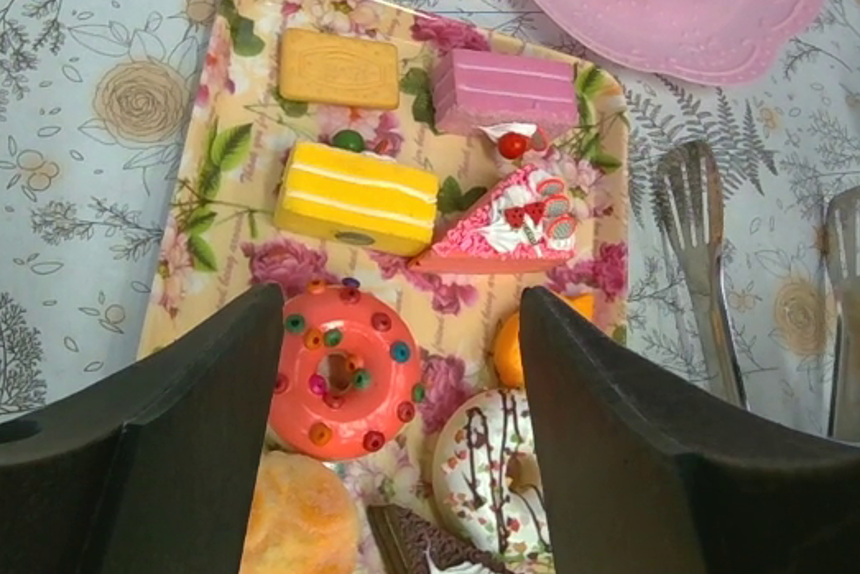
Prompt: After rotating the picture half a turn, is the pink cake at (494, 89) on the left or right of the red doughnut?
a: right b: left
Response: b

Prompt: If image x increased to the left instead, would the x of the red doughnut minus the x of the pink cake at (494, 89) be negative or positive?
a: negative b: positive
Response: b

